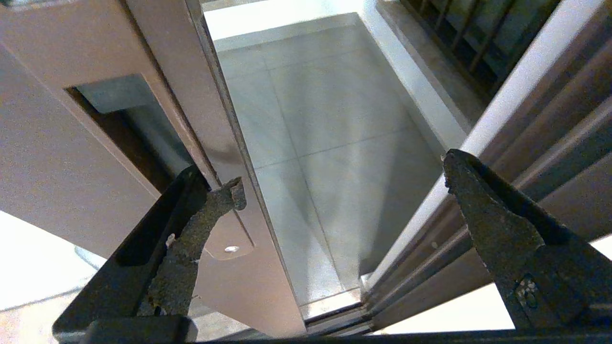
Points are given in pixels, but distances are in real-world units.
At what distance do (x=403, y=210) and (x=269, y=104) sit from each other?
2.582ft

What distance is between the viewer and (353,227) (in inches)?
46.84

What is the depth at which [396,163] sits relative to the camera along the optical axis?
130.2 centimetres

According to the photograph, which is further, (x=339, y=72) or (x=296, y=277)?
(x=339, y=72)

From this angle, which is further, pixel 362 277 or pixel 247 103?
pixel 247 103

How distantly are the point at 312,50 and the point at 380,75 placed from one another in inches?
15.07

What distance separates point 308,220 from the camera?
121.2 centimetres

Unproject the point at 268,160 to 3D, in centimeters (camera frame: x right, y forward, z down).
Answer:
(-15.9, 133.7, -6.3)

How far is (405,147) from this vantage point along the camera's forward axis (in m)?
1.335

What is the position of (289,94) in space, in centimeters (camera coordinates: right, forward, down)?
(-7.5, 148.8, -39.0)

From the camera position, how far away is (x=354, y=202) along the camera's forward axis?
1.234 m

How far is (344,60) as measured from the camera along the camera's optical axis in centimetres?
157.3

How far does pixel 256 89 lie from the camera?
1.508 metres

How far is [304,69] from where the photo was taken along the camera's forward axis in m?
1.554

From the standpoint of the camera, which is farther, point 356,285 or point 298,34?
point 298,34

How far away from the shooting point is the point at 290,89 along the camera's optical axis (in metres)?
1.503

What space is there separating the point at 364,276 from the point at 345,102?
81.2 cm

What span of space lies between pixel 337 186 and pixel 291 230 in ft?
0.862

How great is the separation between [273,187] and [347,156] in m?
0.348

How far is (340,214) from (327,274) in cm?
23.5

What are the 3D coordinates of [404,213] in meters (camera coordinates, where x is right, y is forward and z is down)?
(0.391, 1.201, 0.152)
